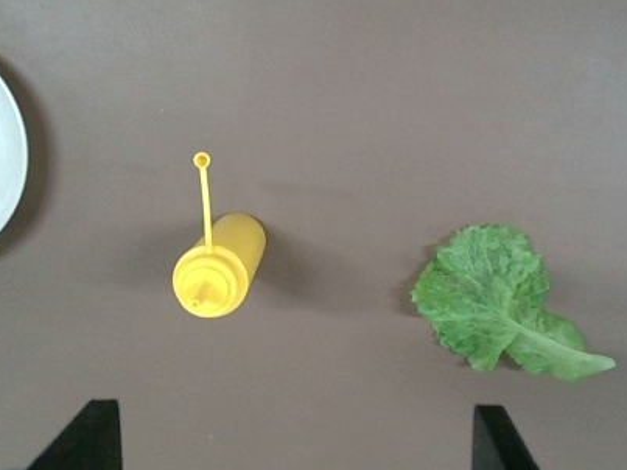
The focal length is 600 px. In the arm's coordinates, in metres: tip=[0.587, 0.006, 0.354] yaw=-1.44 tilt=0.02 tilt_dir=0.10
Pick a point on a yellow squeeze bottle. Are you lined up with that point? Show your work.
Yellow squeeze bottle: at (215, 273)
Spot straight below the gripper: (324, 229)
Gap right in the image ≈ -0.064 m
Gap up in the image ≈ -0.005 m
Image right, in the arm's axes = (cos(yaw), sin(yaw)) = (cos(-1.44), sin(-1.44)) = (0.130, -0.991)
Image up, in the arm's axes = (-sin(yaw), cos(yaw)) = (0.991, 0.130)
Move = gap right × image right + gap up × image up = -0.064 × (0.130, -0.991) + (-0.005) × (0.991, 0.130) = (-0.013, 0.063) m
Target = tip + move = (0.587, 0.006) + (-0.013, 0.063) = (0.574, 0.069) m
Length of the move = √((-0.013)² + 0.063²) = 0.064 m
Lined up (within 0.02 m)? 0.064 ≥ 0.02, so no
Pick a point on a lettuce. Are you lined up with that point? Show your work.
Lettuce: at (481, 290)
Spot straight below the gripper: (324, 229)
Gap right in the image ≈ 0.130 m
Gap up in the image ≈ -0.051 m
Image right, in the arm's axes = (cos(yaw), sin(yaw)) = (cos(-1.44), sin(-1.44)) = (0.130, -0.991)
Image up, in the arm's axes = (-sin(yaw), cos(yaw)) = (0.991, 0.130)
Move = gap right × image right + gap up × image up = 0.130 × (0.130, -0.991) + (-0.051) × (0.991, 0.130) = (-0.034, -0.135) m
Target = tip + move = (0.587, 0.006) + (-0.034, -0.135) = (0.553, -0.129) m
Length of the move = √((-0.034)² + (-0.135)²) = 0.139 m
Lined up (within 0.02 m)? 0.139 ≥ 0.02, so no
